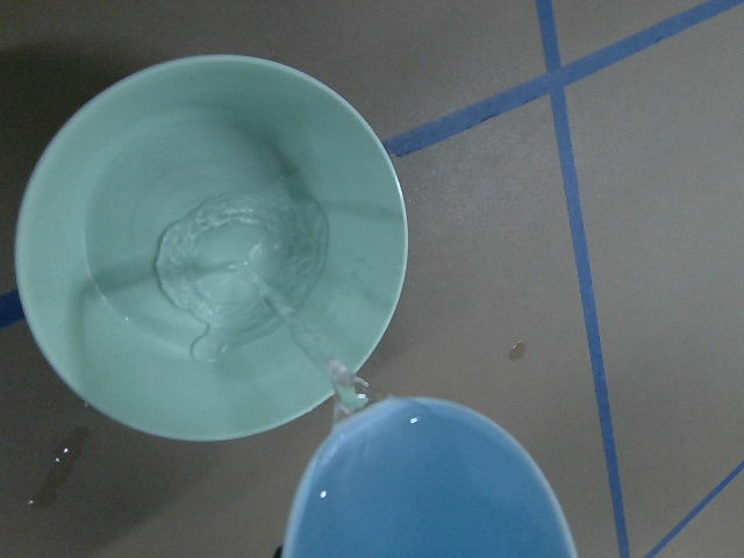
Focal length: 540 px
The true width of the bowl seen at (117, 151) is 12.0cm.
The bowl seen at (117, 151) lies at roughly 17.7cm from the camera.
